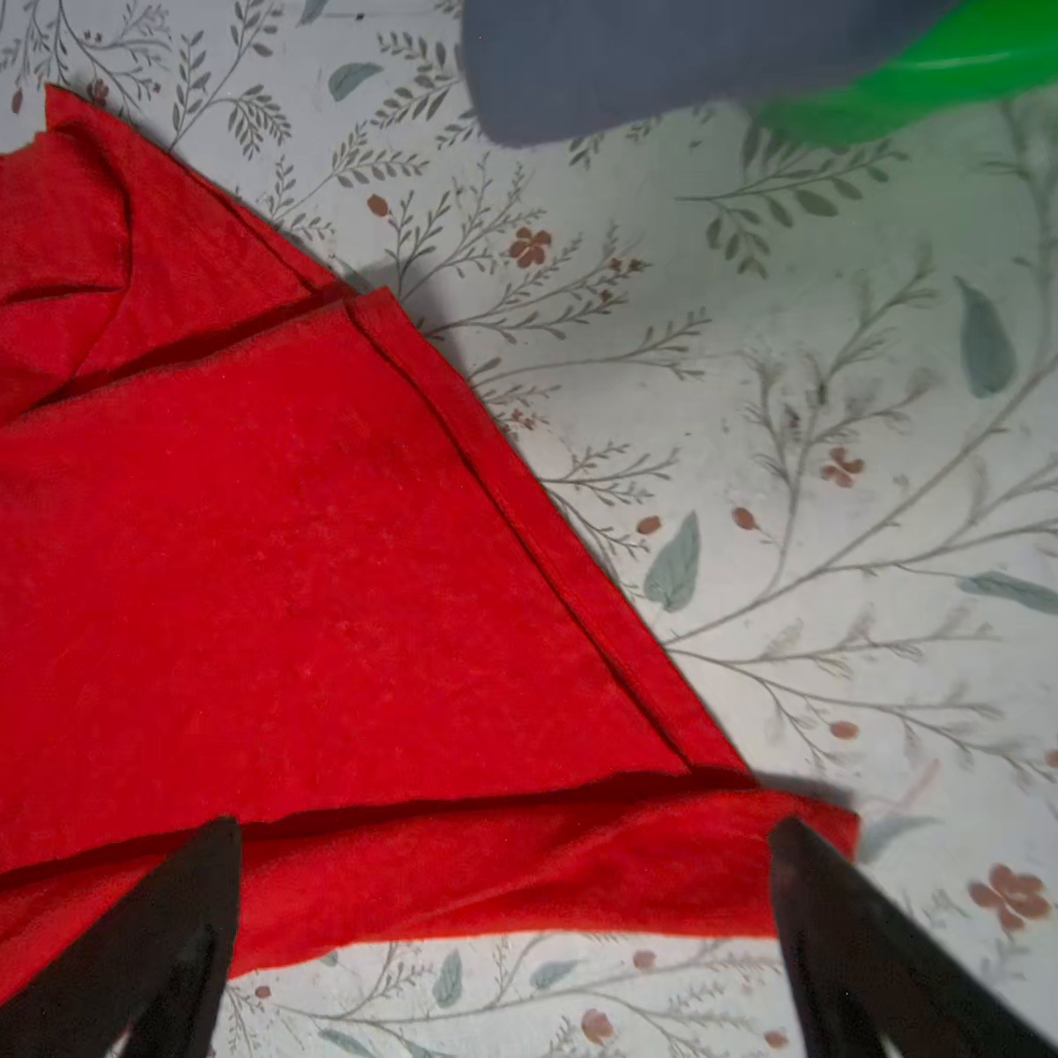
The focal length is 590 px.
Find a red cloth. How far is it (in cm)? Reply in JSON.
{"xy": [168, 560], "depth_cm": 26.2}
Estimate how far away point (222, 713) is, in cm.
25.7
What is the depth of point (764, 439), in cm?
19.7
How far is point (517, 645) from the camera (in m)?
0.22
